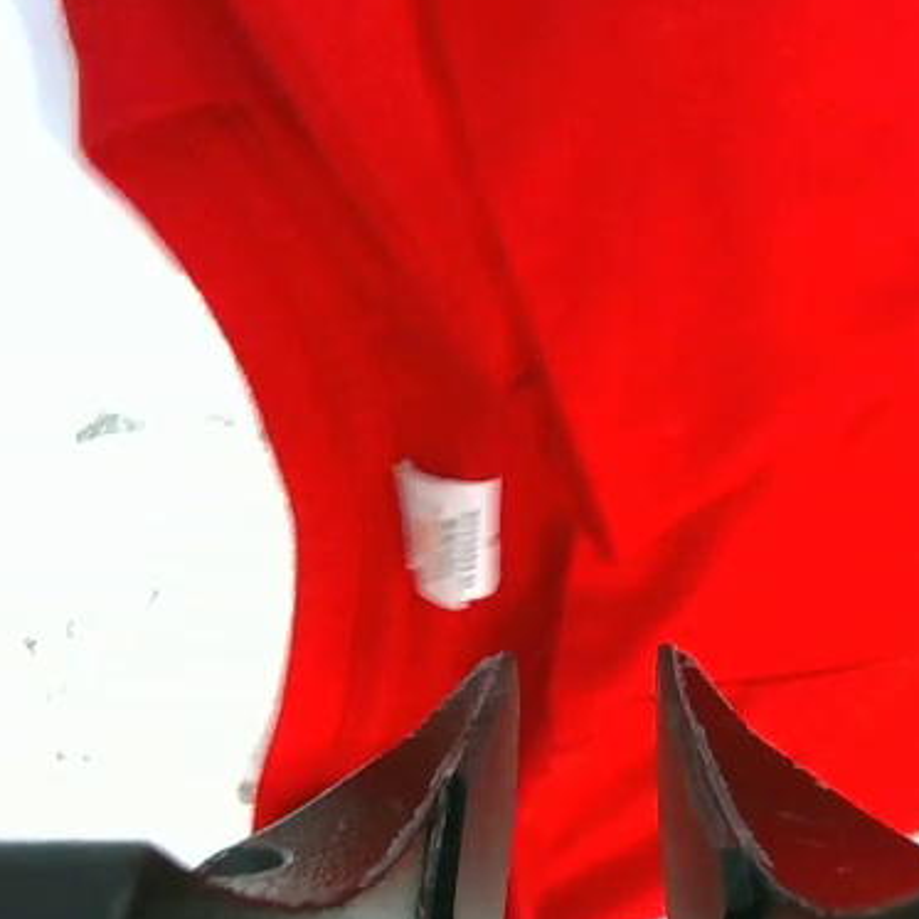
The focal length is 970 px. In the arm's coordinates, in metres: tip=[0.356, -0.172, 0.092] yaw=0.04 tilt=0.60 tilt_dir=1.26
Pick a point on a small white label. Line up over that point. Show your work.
Small white label: at (449, 516)
Where the gripper would land: (515, 550)
Gap right in the picture: about -0.015 m
Gap up in the picture: about 0.012 m
Picture right, in the arm's axes = (cos(yaw), sin(yaw)) = (cos(0.04), sin(0.04)) = (0.999, 0.040)
Picture up, in the arm's axes = (-sin(yaw), cos(yaw)) = (-0.040, 0.999)
Move = gap right * picture right + gap up * picture up = -0.015 * (0.999, 0.040) + 0.012 * (-0.040, 0.999) = (-0.015, 0.011) m
Target = tip + move = (0.356, -0.172) + (-0.015, 0.011) = (0.341, -0.161) m
Length of the move = sqrt((-0.015)^2 + 0.011^2) = 0.019 m
Already lined up (within 0.02 m)? 0.019 < 0.02, so yes
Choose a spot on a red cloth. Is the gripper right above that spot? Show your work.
Red cloth: at (888, 319)
Where the gripper would land: (515, 550)
Gap right in the picture: about 0.081 m
Gap up in the picture: about 0.049 m
Picture right, in the arm's axes = (cos(yaw), sin(yaw)) = (cos(0.04), sin(0.04)) = (0.999, 0.040)
Picture up, in the arm's axes = (-sin(yaw), cos(yaw)) = (-0.040, 0.999)
Move = gap right * picture right + gap up * picture up = 0.081 * (0.999, 0.040) + 0.049 * (-0.040, 0.999) = (0.079, 0.052) m
Target = tip + move = (0.356, -0.172) + (0.079, 0.052) = (0.435, -0.120) m
Length of the move = sqrt(0.079^2 + 0.052^2) = 0.095 m
Lined up (within 0.02 m)? 0.095 >= 0.02, so no
